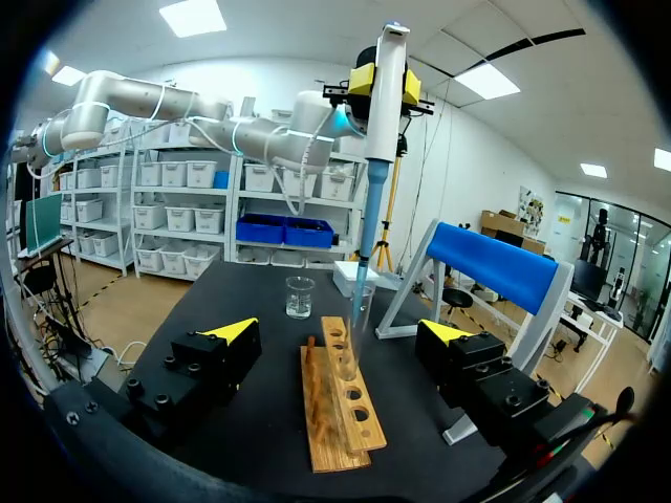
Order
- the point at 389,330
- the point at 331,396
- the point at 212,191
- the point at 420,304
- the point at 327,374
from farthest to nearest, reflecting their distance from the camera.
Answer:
1. the point at 212,191
2. the point at 420,304
3. the point at 389,330
4. the point at 327,374
5. the point at 331,396

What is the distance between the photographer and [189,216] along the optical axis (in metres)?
1.682

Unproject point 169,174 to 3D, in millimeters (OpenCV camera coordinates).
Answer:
(-1564, -650, 1500)

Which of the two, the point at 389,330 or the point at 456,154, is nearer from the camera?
the point at 389,330

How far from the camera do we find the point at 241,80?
180.7 centimetres

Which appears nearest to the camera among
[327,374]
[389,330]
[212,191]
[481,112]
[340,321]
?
[327,374]

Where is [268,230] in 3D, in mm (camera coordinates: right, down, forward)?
(-590, -128, 1765)

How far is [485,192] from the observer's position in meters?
2.878

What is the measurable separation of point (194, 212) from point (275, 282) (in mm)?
1684

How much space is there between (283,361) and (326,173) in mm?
1658

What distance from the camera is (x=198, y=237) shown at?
1.736 meters

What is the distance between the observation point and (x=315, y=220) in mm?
2358

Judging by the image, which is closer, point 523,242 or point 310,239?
point 310,239

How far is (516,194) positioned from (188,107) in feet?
15.049

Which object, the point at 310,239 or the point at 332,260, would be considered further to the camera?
the point at 332,260

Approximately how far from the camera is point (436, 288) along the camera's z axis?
0.456 m

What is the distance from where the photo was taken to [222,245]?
2.047 metres

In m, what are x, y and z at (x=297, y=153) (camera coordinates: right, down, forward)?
(-0.080, -0.170, 0.380)

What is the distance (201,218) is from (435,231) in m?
1.979

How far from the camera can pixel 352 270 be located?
658 millimetres

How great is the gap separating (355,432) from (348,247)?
1955 millimetres

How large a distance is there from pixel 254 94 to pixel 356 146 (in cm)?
136.1

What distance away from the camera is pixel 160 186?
61.75 inches
